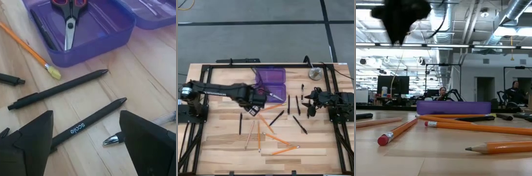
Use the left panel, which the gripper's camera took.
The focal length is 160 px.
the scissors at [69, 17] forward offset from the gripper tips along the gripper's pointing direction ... 22 centimeters
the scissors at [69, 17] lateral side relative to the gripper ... left
